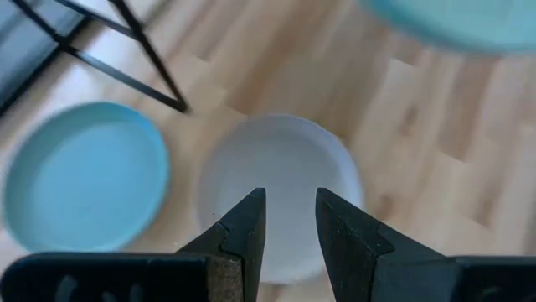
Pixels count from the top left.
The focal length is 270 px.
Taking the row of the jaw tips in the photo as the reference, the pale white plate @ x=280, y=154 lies above it.
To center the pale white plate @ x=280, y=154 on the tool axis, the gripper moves 0.002 m right and 0.061 m down.
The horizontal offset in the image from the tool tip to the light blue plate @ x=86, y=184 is 0.229 m left.
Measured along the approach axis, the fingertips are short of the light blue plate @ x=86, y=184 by 0.191 m.
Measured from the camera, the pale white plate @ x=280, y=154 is 0.337 m away.
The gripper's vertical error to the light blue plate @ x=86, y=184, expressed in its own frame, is 0.089 m down.
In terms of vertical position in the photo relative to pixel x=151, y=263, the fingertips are further up.
